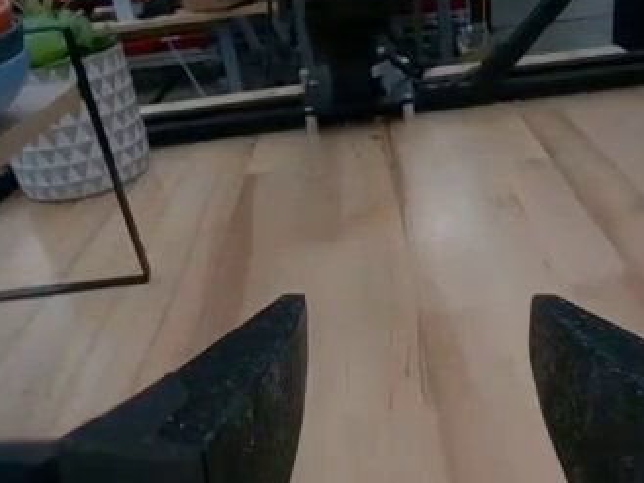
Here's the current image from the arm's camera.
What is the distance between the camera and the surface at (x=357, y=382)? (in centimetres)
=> 33.5 centimetres
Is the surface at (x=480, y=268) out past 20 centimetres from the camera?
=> yes
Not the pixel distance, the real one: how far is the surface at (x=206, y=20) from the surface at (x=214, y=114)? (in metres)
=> 1.975 metres
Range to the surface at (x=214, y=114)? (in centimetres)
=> 75.4 centimetres
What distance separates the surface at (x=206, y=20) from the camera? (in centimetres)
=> 255.5 centimetres
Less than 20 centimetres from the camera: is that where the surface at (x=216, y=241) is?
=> no
